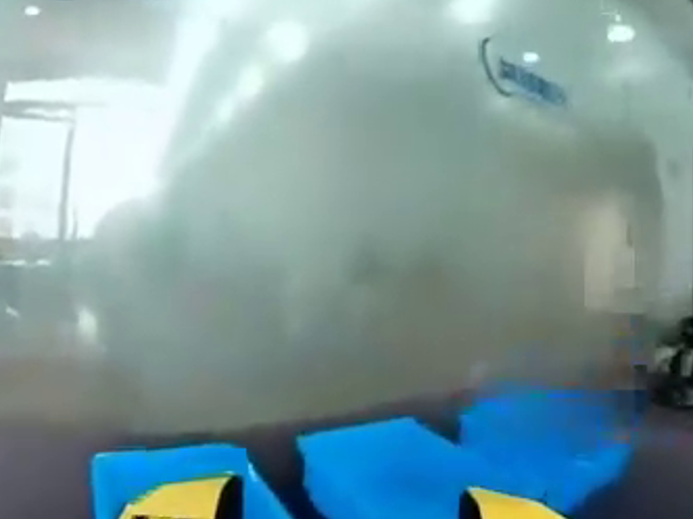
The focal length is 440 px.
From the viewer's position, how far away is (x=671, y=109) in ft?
3.517

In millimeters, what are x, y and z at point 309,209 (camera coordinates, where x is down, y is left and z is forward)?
(-60, 43, 524)

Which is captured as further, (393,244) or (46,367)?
(393,244)

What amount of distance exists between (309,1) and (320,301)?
38.6cm

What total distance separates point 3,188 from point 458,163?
1.942 feet

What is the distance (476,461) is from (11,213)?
50.5cm

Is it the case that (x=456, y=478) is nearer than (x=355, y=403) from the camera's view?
Yes

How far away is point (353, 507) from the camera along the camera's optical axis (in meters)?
0.265

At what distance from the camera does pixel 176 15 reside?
42.4cm

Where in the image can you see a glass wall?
[305, 149]

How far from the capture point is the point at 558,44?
746 mm

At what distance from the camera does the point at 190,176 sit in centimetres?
45.5

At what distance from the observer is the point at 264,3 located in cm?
47.0

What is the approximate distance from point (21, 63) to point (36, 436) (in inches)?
15.80

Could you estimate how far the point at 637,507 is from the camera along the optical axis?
296 millimetres

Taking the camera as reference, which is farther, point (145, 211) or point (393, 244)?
point (393, 244)

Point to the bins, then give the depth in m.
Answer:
(395,486), 0.357 m

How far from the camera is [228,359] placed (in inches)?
19.31

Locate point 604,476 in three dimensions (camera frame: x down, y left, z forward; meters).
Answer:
(0.199, -0.243, 0.328)
